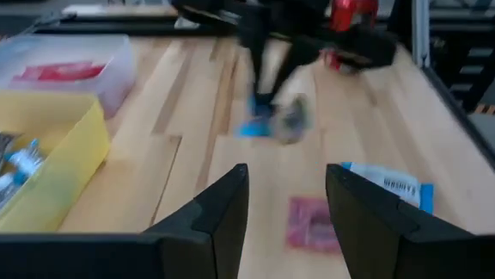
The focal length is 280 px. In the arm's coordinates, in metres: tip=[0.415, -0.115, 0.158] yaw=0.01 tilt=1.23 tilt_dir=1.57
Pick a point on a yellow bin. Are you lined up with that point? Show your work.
Yellow bin: pixel (57, 118)
Spot straight below the gripper: below the picture
Offset right in the picture ≈ -0.253 m
Offset up in the picture ≈ 0.189 m
Picture right, in the arm's axes = (cos(yaw), sin(yaw)) = (cos(0.01), sin(0.01)) = (1.000, 0.010)
Picture up, in the arm's axes = (-sin(yaw), cos(yaw)) = (-0.010, 1.000)
Move = offset right × picture right + offset up × picture up = -0.253 × (1.000, 0.010) + 0.189 × (-0.010, 1.000) = (-0.255, 0.186) m
New position = tip + move = (0.415, -0.115) + (-0.255, 0.186) = (0.160, 0.071) m
Distance to move = √((-0.255)² + 0.186²) = 0.316 m
Lined up (within 0.02 m)? 0.316 ≥ 0.02, so no
